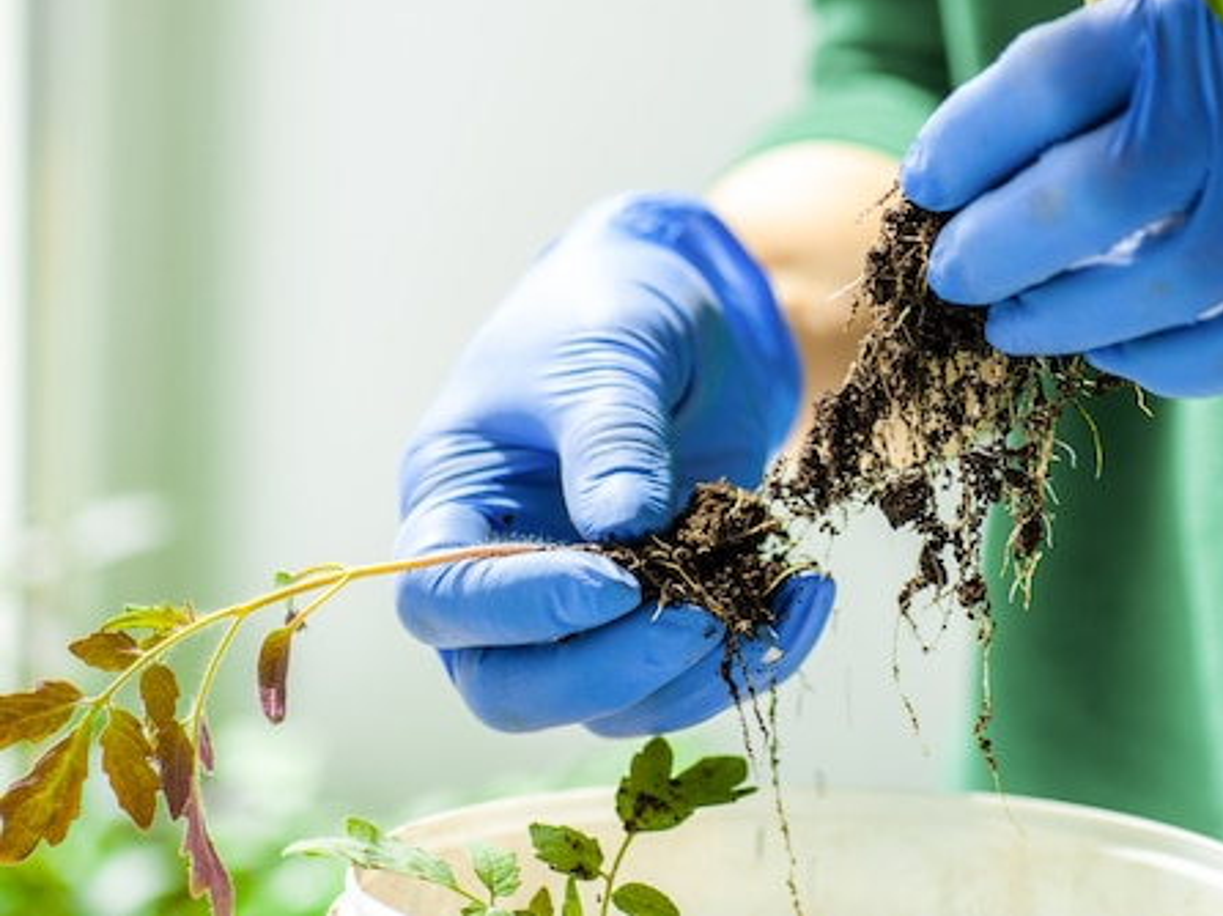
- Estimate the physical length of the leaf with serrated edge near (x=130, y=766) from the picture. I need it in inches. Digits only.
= 1.0
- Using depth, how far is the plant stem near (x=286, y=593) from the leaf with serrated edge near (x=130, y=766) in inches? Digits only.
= 1.9
